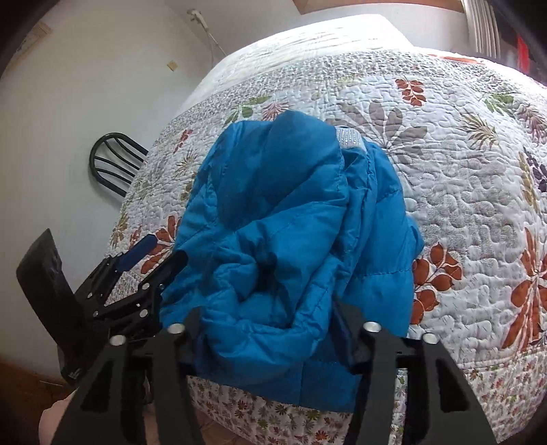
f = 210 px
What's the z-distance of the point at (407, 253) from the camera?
13.6 centimeters
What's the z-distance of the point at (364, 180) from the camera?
13.8 centimeters
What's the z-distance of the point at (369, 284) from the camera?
13.1 centimeters
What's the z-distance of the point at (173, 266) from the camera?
16.4 centimeters
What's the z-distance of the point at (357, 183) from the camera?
13.7 centimeters
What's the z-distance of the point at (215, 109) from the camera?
53.8 centimeters
